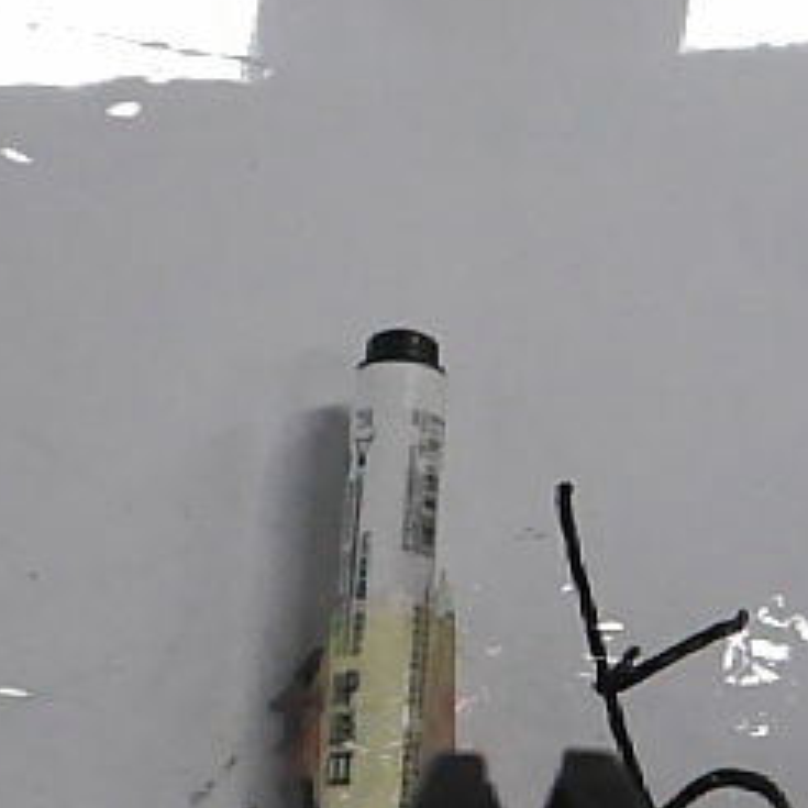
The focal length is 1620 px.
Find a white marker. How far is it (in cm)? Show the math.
Location: (390, 641)
Edge pixels: (329, 631), (451, 643)
Size in the image = √((451 − 329)² + (643 − 631)²) = 123 px
Physical size ≈ 2.2 cm
Depth = focal length × physical size ÷ size in the image = 1620 × 2.2 ÷ 123 = 29.0 cm
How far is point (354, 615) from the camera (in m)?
0.278
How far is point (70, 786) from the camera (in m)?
0.249
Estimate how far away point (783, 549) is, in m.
0.346
